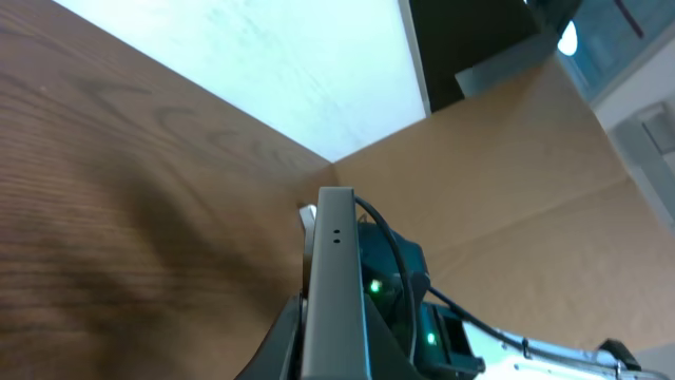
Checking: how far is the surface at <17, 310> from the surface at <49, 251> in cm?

Estimated: 4.7cm.

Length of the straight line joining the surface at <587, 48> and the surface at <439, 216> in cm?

It comes to 282.0cm.

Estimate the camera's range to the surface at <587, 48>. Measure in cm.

Looks like 281.9cm.

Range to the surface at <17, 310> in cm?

Looks like 23.0cm.

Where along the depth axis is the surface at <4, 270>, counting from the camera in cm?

About 23.2cm from the camera.

